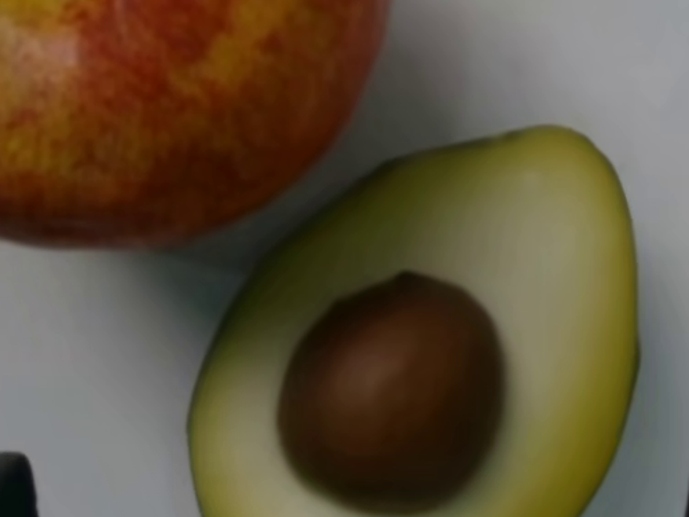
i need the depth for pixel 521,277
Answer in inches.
5.6 inches, roughly.
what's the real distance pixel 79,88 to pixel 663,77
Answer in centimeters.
It comes to 11.8 centimeters.
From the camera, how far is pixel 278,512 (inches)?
Approximately 5.6 inches.
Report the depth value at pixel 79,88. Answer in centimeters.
The camera is 9.4 centimeters from pixel 79,88.
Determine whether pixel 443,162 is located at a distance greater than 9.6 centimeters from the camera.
Yes.
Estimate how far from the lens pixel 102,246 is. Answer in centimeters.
Pixel 102,246 sits about 11.0 centimeters away.
